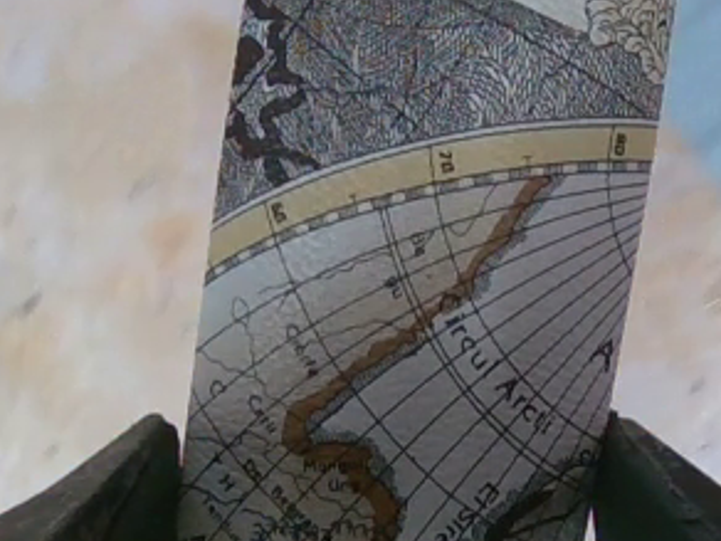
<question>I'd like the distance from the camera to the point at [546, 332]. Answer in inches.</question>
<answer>5.0</answer>
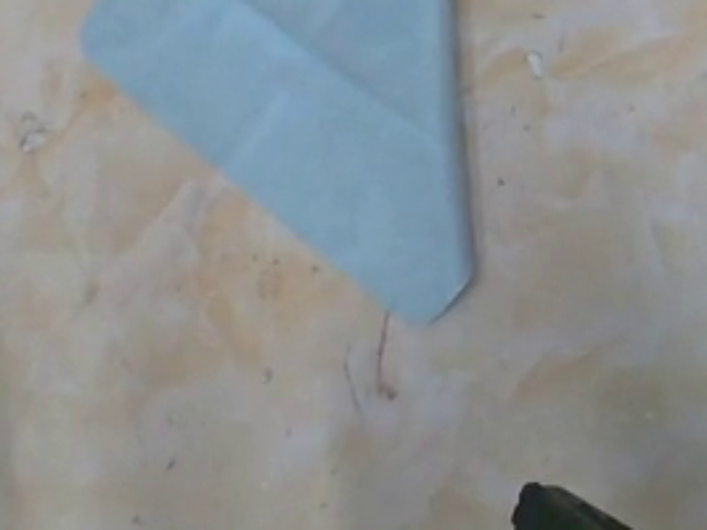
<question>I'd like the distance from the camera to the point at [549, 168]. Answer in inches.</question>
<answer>9.1</answer>
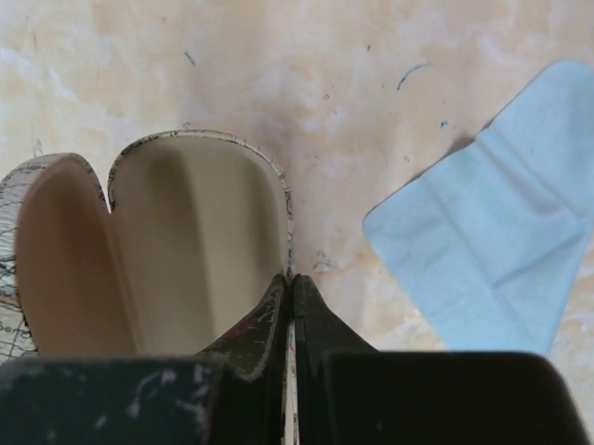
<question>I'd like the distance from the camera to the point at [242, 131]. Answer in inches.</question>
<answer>7.5</answer>
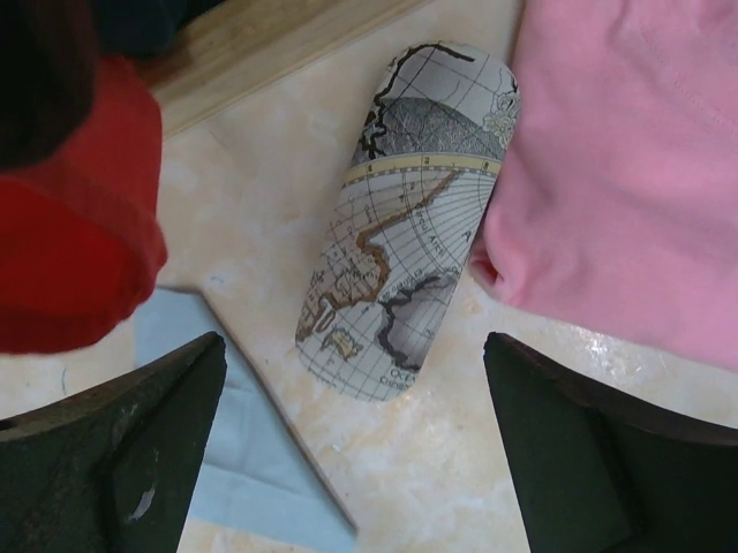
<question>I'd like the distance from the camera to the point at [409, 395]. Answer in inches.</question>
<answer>9.2</answer>
